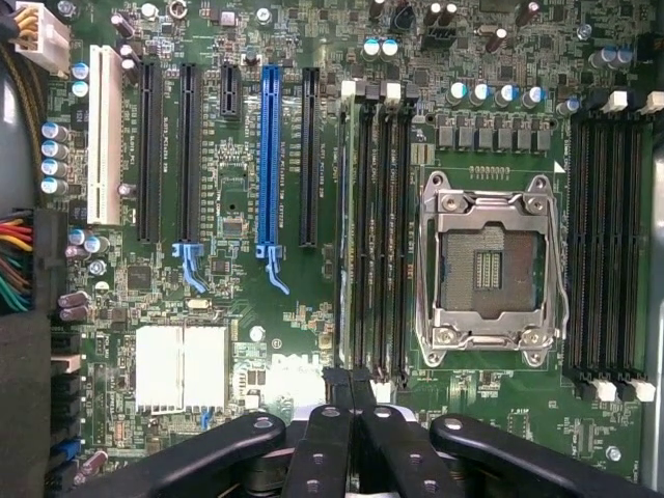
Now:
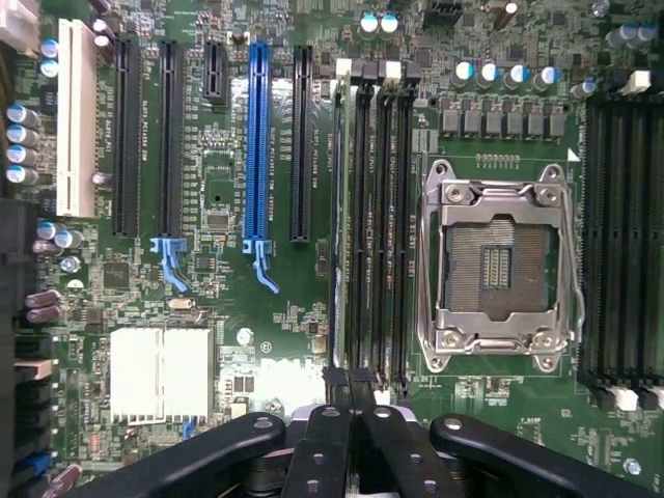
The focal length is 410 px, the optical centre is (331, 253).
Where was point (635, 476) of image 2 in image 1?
[616, 462]
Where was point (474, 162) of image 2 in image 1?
[468, 173]
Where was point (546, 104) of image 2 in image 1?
[534, 120]
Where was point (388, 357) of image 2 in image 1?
[389, 353]
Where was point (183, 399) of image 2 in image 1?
[200, 391]
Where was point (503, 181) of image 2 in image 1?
[494, 191]
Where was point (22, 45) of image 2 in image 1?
[54, 67]
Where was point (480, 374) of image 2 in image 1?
[474, 368]
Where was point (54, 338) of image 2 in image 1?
[82, 335]
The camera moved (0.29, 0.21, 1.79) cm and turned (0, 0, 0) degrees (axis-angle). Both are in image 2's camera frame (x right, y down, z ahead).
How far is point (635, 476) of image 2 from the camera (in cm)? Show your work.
Same point in image 1: (616, 462)
Lens distortion: small
Corrected for the turn = (616, 462) rotated by (0, 0, 0) degrees = (616, 462)
Disparity in x = 616 - 635 = -19 px
Pixels from centre = 616 - 331 = 285 px
Depth = (focal length × move right - pixels from centre × move ahead) / disparity = (410 × 0.29 - 285 × 1.79) / (-19) = (118.9 - 510.15) / (-19) = -391.25 / (-19) = 20.6 cm
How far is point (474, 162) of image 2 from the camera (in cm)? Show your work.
Same point in image 1: (468, 173)
Lens distortion: small
Corrected for the turn = (468, 173) rotated by (0, 0, 0) degrees = (468, 173)
Disparity in y = 173 - 162 = 11 px
Pixels from centre = 173 - 253 = -80 px
Depth = (focal length × move down - pixels from centre × move ahead) / disparity = (410 × 0.21 - (-80) × 1.79) / 11 = (86.1 - (-143.2)) / 11 = 229.3 / 11 = 20.8 cm
